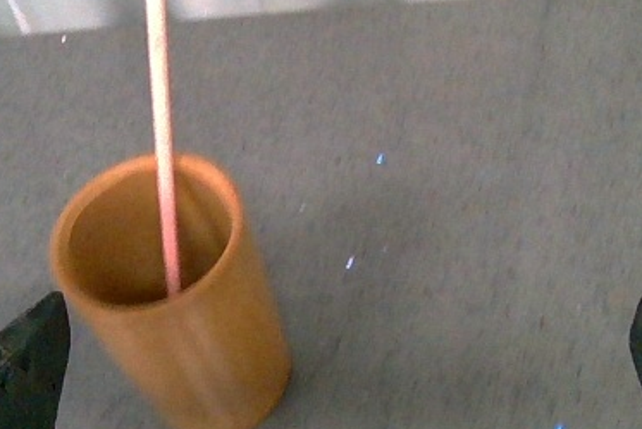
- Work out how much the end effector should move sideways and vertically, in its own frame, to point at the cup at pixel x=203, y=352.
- left by 3.9cm, down by 13.6cm
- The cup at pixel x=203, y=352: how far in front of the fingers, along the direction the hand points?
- 12.4cm
